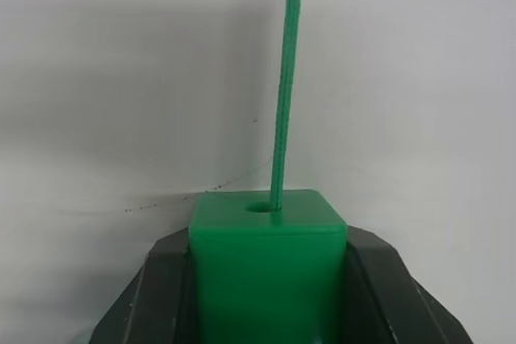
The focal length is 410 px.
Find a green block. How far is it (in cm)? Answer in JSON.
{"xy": [267, 264], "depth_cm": 7.5}
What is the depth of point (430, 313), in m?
0.062
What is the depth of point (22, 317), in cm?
10.8
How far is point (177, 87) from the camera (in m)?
0.089
